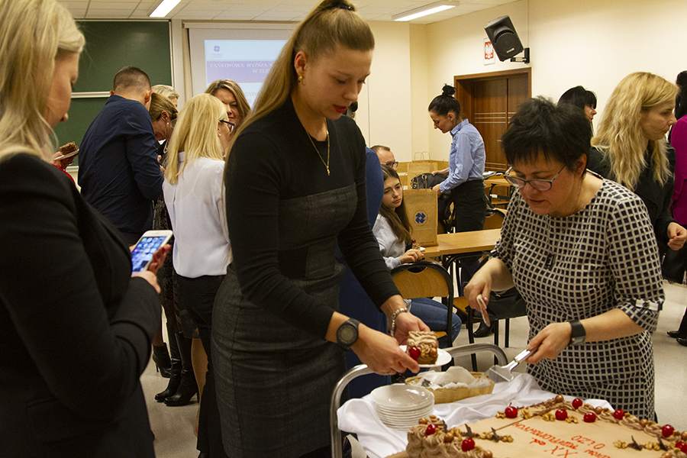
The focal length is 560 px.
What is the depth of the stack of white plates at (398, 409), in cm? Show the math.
Edges: (371, 398), (434, 398)
Physical size ≈ 14.9 cm
Size in pixels = 434 - 371 = 63 px
Distance from the camera = focal length * physical size / size in pixels = 560 * 14.9 / 63 = 132.4 cm
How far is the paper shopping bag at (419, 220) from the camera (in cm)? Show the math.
Edges: (419, 189), (422, 246)
Physical size ≈ 38.8 cm
Size in pixels = sqrt((422 - 419)^2 + (246 - 189)^2) = 57 px
Distance from the camera = focal length * physical size / size in pixels = 560 * 38.8 / 57 = 381.2 cm
